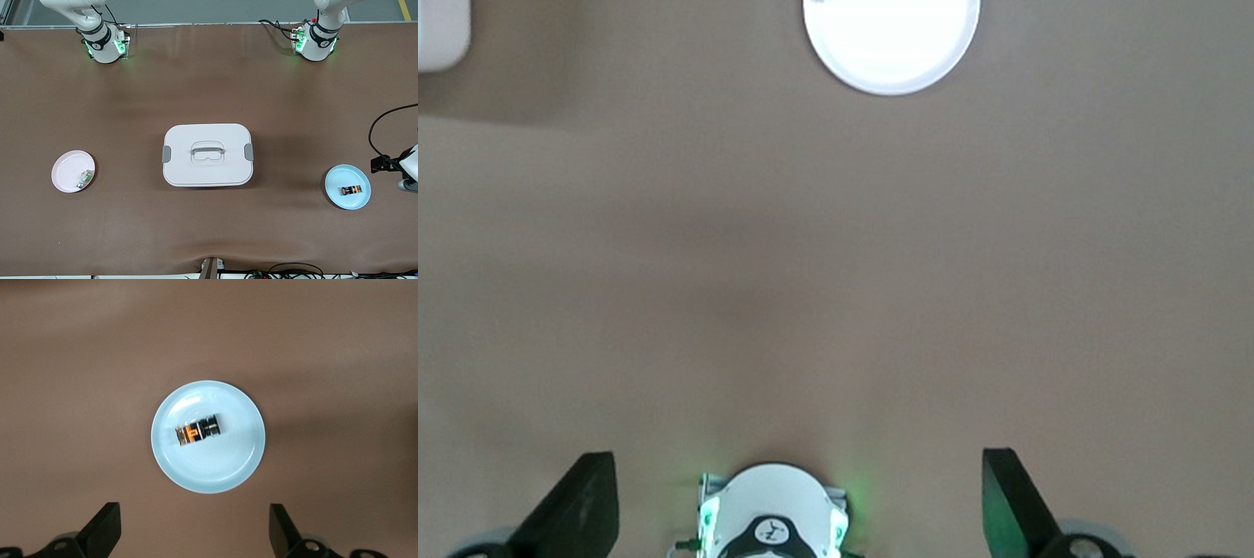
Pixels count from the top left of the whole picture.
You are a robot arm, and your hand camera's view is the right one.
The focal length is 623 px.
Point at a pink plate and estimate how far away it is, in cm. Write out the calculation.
Position in the image: (893, 0)
Edges: (803, 0), (979, 0)
Span in pixels = 979 - 803 = 176 px
Real span ~ 18.6 cm
Depth = focal length * real span / span in pixels = 623 * 18.6 / 176 = 65.8 cm
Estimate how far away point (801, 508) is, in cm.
73.2
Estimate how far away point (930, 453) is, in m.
0.785
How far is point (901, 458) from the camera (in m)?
0.786
